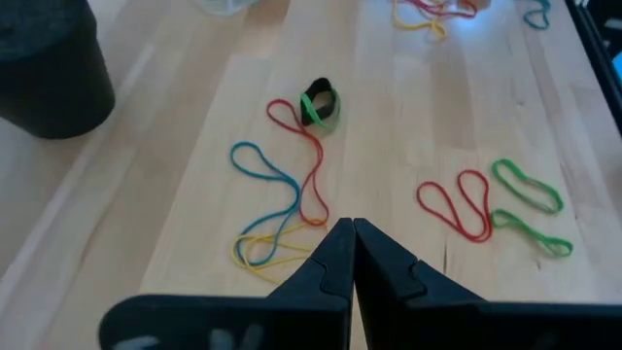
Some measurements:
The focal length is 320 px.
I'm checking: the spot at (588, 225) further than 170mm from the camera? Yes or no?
yes
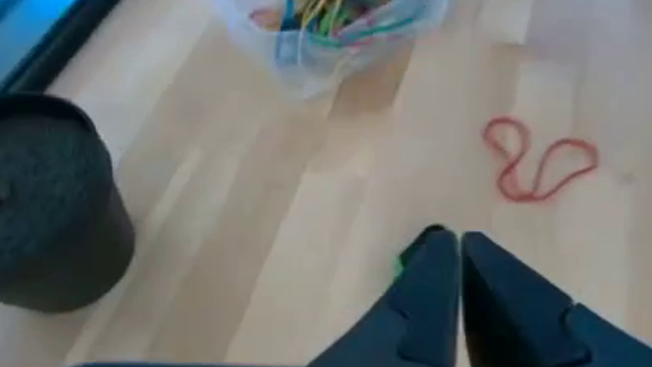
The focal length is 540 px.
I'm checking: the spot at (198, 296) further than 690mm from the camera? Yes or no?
no
